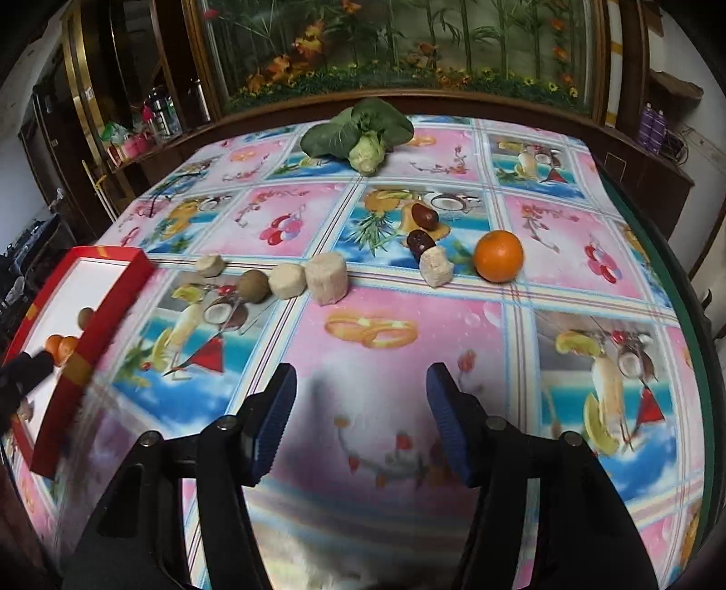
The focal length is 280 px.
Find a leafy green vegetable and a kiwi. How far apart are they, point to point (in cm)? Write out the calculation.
Leafy green vegetable: at (358, 132), depth: about 27.0 cm
Kiwi: at (254, 285), depth: about 17.2 cm
Difference across the image: about 18.8 cm
Depth difference = 27.0 - 17.2 = 9.8 cm
Distance = sqrt(difference across the image^2 + depth difference^2) = sqrt(18.8^2 + 9.8^2) = 21.2 cm
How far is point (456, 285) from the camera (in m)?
0.173
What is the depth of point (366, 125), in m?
0.278
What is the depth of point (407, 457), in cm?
11.1
